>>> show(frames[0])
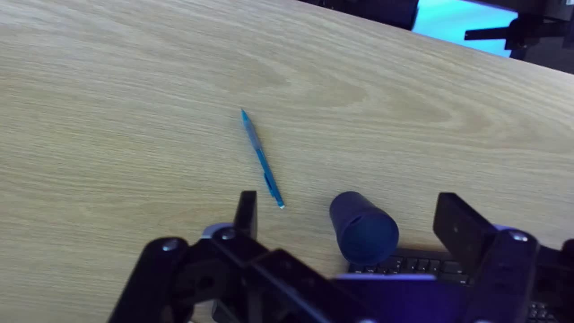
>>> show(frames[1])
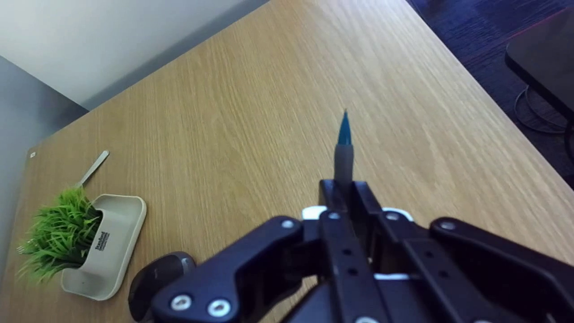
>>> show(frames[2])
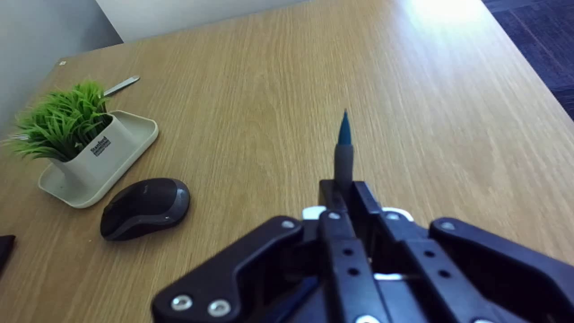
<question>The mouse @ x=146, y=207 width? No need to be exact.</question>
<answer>5 cm</answer>
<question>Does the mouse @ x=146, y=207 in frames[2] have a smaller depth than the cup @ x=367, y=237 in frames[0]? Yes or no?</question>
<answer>yes</answer>
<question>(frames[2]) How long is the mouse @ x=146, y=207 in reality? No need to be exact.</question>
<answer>9 cm</answer>
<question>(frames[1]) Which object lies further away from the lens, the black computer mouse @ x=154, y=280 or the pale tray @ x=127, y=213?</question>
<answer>the pale tray</answer>
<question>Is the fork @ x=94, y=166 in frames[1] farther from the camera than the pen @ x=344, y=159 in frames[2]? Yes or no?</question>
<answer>yes</answer>
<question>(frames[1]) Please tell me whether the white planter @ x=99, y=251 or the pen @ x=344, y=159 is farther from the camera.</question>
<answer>the white planter</answer>
